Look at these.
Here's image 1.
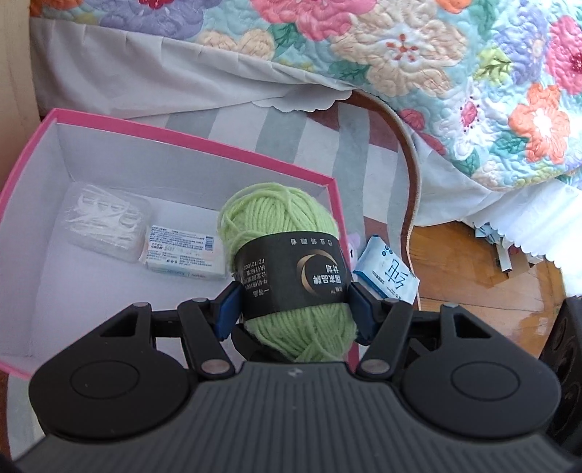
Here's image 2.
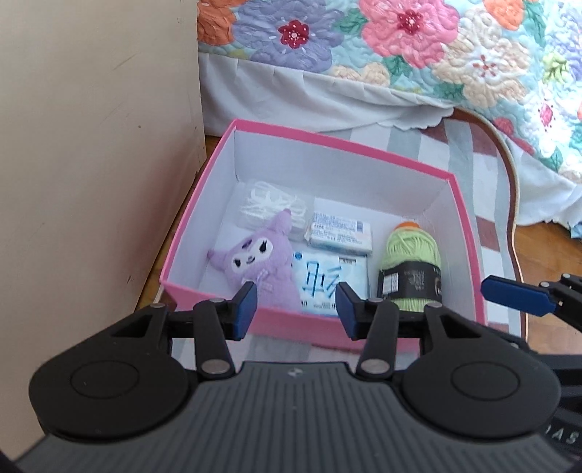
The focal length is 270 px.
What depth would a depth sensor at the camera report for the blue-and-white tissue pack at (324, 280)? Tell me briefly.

About 0.293 m.

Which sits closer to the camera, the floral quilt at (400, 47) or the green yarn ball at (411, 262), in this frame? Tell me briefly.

Going with the green yarn ball.

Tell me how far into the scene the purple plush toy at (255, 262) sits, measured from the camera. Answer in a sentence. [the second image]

That's 0.259 m.

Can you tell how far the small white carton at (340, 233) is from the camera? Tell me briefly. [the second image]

Somewhere near 0.327 m.

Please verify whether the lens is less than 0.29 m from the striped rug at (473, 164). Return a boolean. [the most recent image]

False

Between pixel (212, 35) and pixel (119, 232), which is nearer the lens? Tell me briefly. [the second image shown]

Closer: pixel (119, 232)

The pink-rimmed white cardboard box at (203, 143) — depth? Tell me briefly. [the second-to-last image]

Roughly 0.214 m from the viewpoint.

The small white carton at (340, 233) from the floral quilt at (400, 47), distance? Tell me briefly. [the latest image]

Just about 0.316 m.

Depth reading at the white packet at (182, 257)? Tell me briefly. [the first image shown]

Roughly 0.243 m.

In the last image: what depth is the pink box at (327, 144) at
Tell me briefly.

Depth: 0.301 m.

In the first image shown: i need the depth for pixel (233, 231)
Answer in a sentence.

I'd estimate 0.149 m.

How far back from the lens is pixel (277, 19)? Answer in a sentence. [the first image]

That's 0.275 m.

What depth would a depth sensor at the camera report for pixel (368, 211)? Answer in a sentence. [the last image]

Pixel (368, 211) sits about 0.380 m away.

